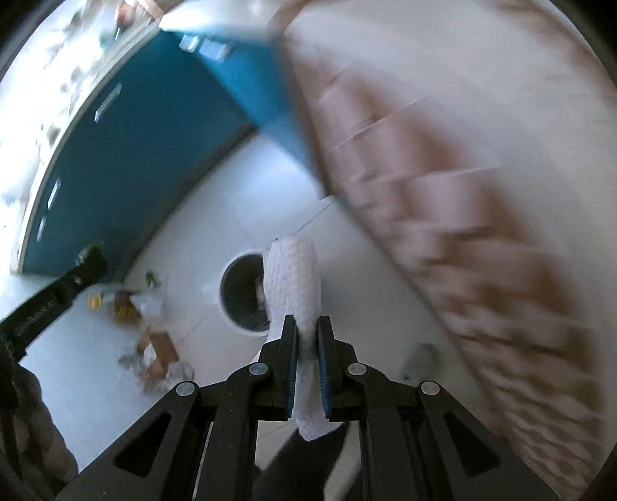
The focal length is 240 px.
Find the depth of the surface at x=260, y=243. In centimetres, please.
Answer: 95.0 centimetres.
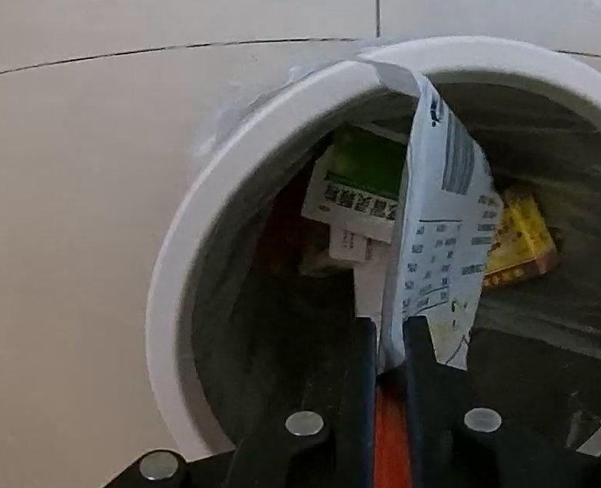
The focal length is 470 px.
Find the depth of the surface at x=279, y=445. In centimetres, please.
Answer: 7.7 centimetres.
